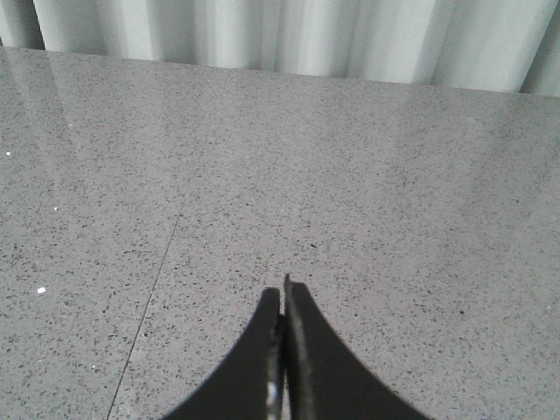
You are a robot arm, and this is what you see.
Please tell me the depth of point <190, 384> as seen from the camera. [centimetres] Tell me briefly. Relative to the camera, point <190, 384> sits at a depth of 27.4 cm.
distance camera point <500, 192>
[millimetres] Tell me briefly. The camera sees point <500, 192> at a depth of 456 mm.
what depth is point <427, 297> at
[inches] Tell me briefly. Looking through the camera, point <427, 297> is about 13.4 in away.
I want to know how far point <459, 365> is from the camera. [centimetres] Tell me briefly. Point <459, 365> lies at roughly 29.8 cm from the camera.
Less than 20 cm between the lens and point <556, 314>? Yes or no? no
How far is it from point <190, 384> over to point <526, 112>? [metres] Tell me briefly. A string stretched from point <190, 384> to point <526, 112> would measure 0.573 m.
